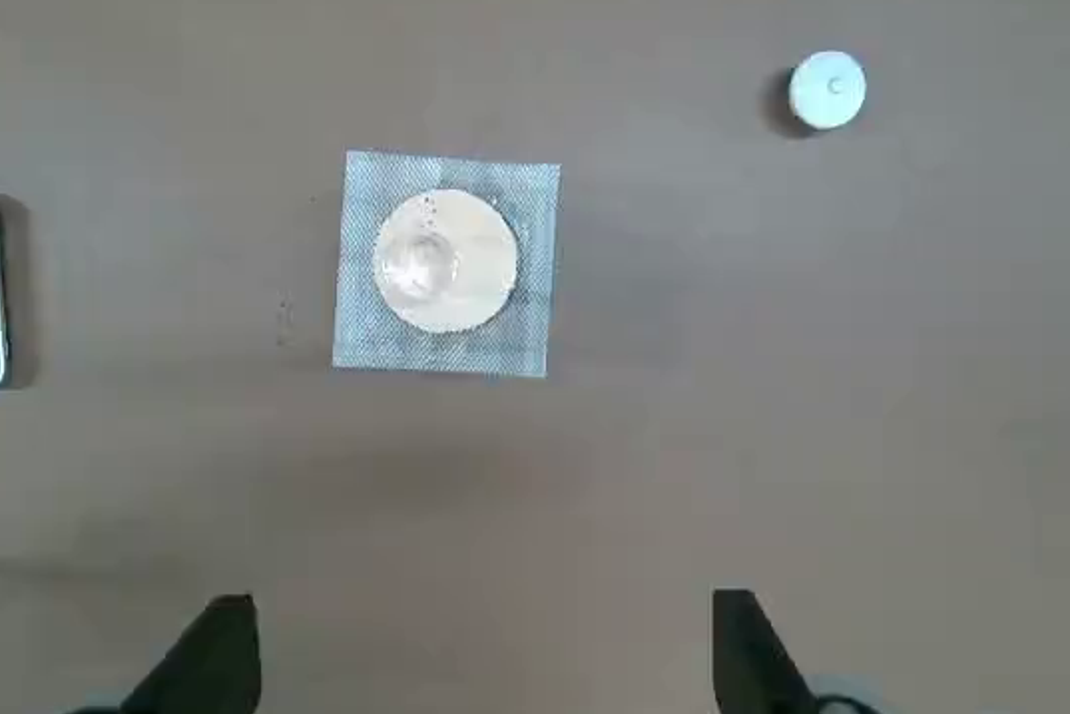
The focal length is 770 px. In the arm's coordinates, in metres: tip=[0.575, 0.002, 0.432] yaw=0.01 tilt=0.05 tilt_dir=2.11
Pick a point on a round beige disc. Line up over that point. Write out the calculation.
Round beige disc: at (445, 254)
Going straight down, the gripper lands at: (534, 380)
Offset right in the picture ≈ -0.050 m
Offset up in the picture ≈ 0.076 m
Picture right, in the arm's axes = (cos(yaw), sin(yaw)) = (cos(0.01), sin(0.01)) = (1.000, 0.010)
Picture up, in the arm's axes = (-sin(yaw), cos(yaw)) = (-0.010, 1.000)
Move = offset right * picture right + offset up * picture up = -0.050 * (1.000, 0.010) + 0.076 * (-0.010, 1.000) = (-0.051, 0.075) m
Target = tip + move = (0.575, 0.002) + (-0.051, 0.075) = (0.524, 0.077) m
Distance to move = sqrt((-0.051)^2 + 0.075^2) = 0.091 m
Lined up before moving (within 0.02 m)? 0.091 >= 0.02, so no
